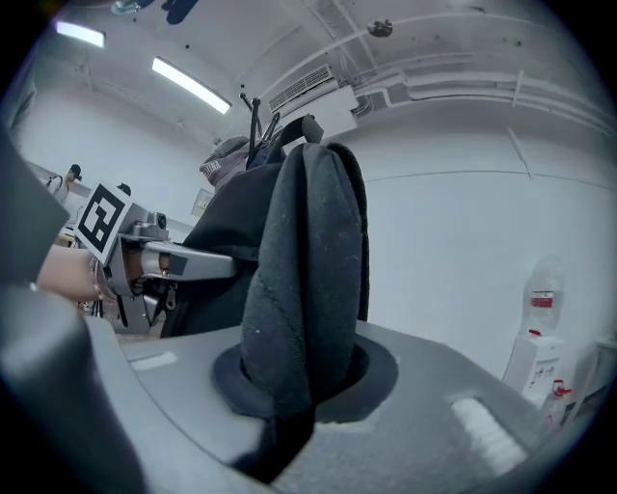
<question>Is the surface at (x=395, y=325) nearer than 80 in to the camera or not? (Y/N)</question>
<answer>Y</answer>
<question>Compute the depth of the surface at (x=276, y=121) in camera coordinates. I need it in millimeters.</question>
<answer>459 mm</answer>
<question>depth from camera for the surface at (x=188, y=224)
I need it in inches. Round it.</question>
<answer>85 in</answer>
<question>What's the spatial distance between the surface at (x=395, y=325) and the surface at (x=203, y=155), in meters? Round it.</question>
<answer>3.73 m</answer>
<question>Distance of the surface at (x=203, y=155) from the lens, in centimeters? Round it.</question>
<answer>219 cm</answer>
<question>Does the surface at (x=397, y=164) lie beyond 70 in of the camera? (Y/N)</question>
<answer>N</answer>
